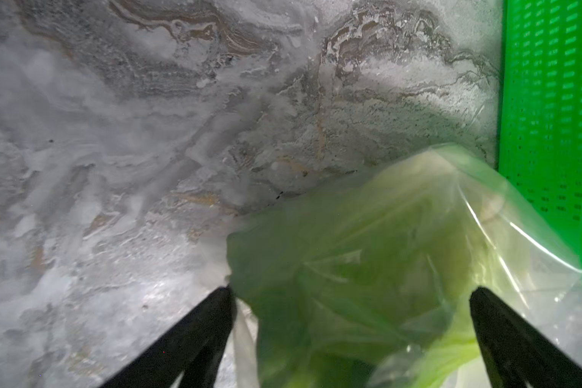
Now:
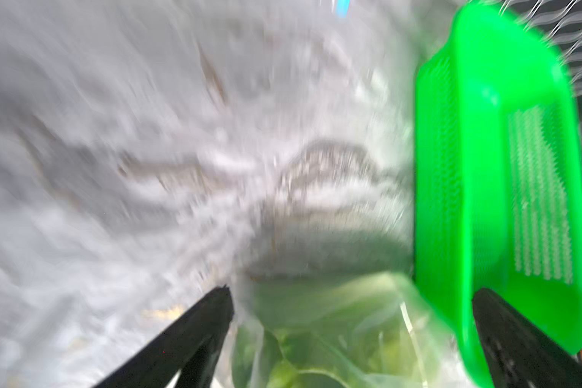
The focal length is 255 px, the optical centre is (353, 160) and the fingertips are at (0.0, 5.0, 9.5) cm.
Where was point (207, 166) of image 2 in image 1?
[228, 14]
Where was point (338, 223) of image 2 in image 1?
[401, 110]
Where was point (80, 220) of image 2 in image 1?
[74, 70]
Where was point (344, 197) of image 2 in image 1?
[409, 76]
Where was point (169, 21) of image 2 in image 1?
out of view
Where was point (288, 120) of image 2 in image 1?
out of view
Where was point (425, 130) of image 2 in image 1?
out of view
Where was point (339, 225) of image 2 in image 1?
[403, 112]
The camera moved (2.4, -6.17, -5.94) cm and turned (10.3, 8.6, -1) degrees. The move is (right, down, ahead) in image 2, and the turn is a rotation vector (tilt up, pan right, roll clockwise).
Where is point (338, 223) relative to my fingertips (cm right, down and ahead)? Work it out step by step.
Same point in image 1: (401, 110)
Lens distortion: small, but non-square pixels can throw off triangulation
Depth ≈ 27.0 cm
Right of the camera ≈ -1.7 cm
Down from the camera ≈ 6.3 cm
From the fingertips = (right, down, depth) − fingertips = (-1.7, 6.3, 27.0) − (0.0, 5.0, 9.5) = (-1.7, 1.3, 17.5) cm
Between the fingers? no
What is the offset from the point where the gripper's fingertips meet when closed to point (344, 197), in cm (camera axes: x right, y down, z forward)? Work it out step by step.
Same point in image 1: (409, 76)
Lens distortion: small, but non-square pixels can throw off triangulation
Depth ≈ 27.6 cm
Right of the camera ≈ -1.1 cm
Down from the camera ≈ 3.7 cm
From the fingertips = (right, down, depth) − fingertips = (-1.1, 3.7, 27.6) − (0.0, 5.0, 9.5) = (-1.1, -1.3, 18.1) cm
Between the fingers? no
